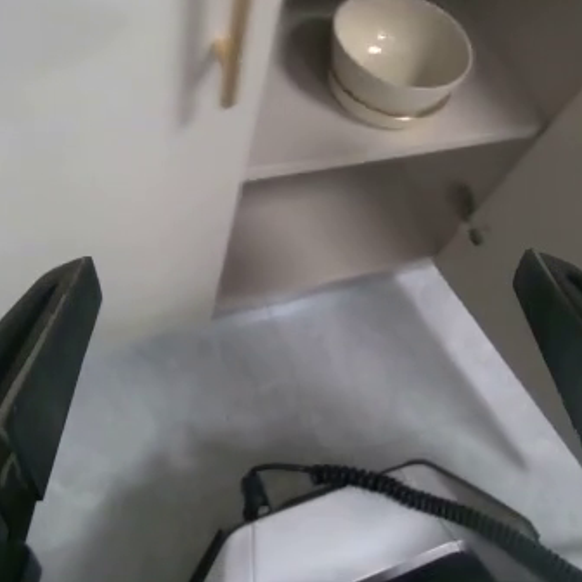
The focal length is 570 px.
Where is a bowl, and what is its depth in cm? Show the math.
Position in the image: (402, 51)
Endpoints: (333, 52), (474, 57)
Size in pixels = √((474 − 333)² + (57 − 52)²) = 141 px
True size ≈ 15.2 cm
Depth = focal length × true size ÷ size in pixels = 570 × 15.2 ÷ 141 = 61.4 cm
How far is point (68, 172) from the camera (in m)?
0.43
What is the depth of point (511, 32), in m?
0.69
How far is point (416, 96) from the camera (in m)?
0.59
